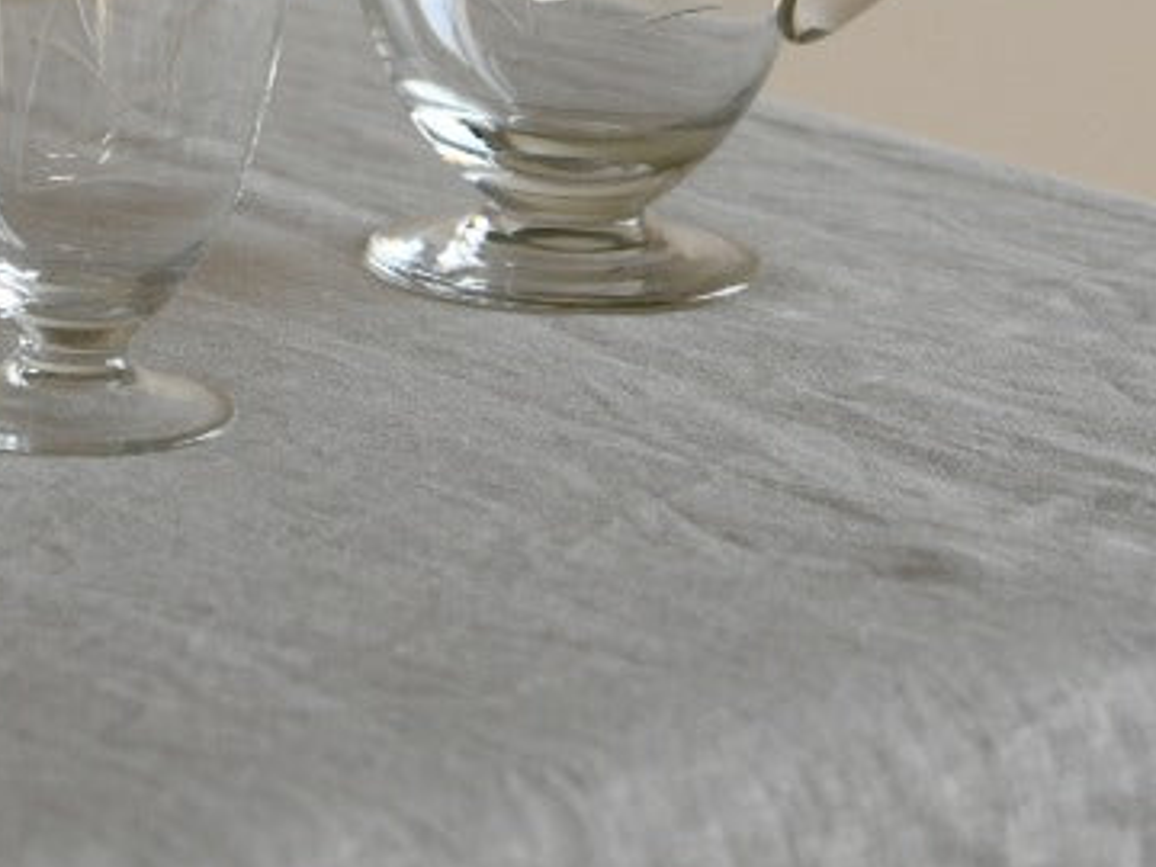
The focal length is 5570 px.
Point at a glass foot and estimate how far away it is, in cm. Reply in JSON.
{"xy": [560, 268], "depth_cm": 116.9}
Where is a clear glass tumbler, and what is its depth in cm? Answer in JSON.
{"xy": [88, 36], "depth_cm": 104.7}
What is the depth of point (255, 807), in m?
0.903
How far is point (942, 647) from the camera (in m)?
0.970
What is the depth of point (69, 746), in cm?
92.1
